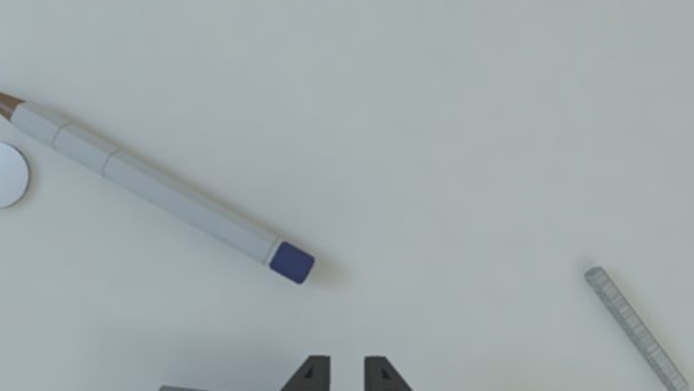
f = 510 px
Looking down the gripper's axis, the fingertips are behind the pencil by 1.6 in.
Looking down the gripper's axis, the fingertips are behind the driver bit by 1.2 in.
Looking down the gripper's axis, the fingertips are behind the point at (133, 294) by 1.3 in.
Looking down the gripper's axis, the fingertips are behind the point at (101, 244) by 1.6 in.
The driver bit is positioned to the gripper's right.
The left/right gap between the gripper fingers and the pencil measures 2.5 in to the left.
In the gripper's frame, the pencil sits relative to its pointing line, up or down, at 1.4 in up.
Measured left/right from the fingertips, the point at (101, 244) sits 3.3 in to the left.
